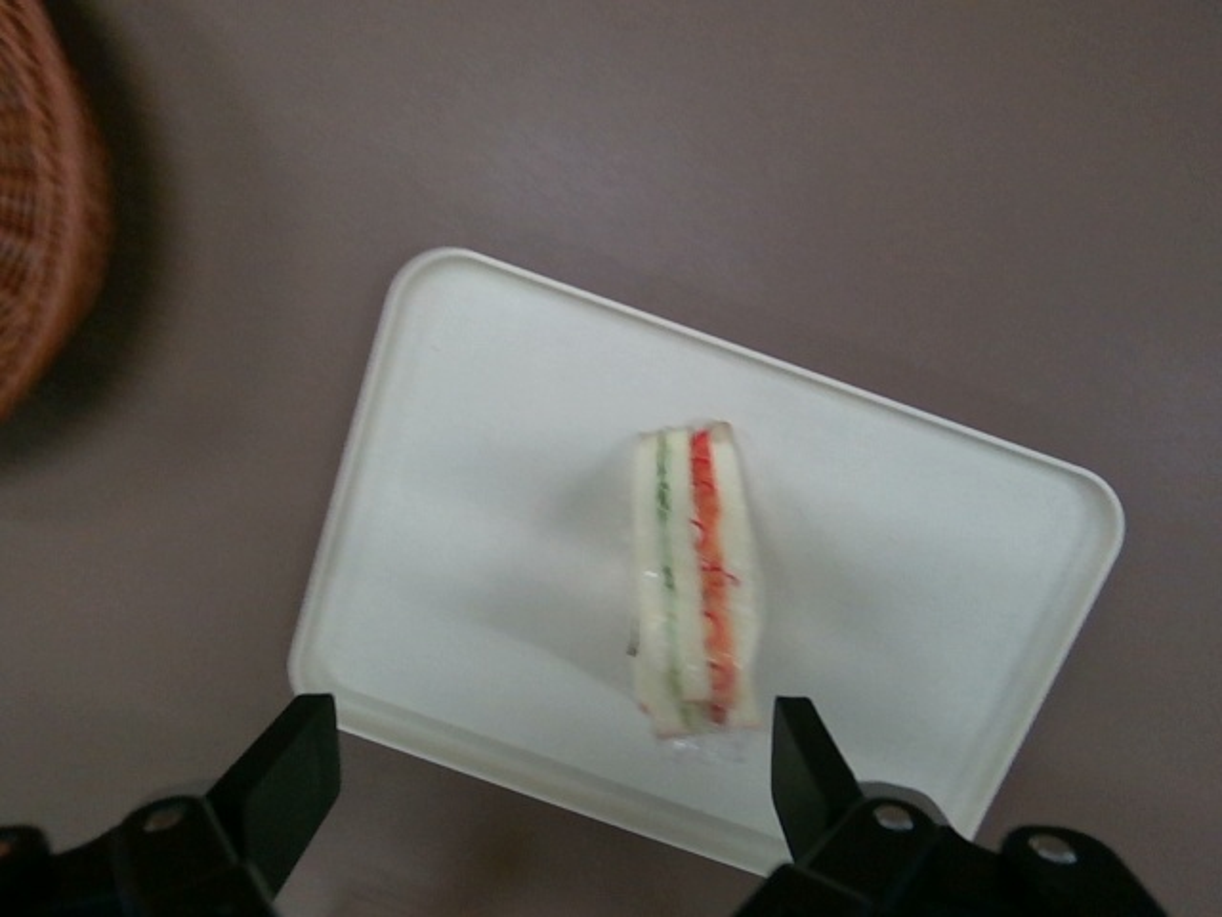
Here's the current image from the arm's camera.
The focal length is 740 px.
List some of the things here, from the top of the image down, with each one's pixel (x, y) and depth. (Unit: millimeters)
1. brown wicker basket: [54, 186], 310 mm
2. white plastic tray: [930, 579], 374 mm
3. wrapped sandwich: [697, 623], 311 mm

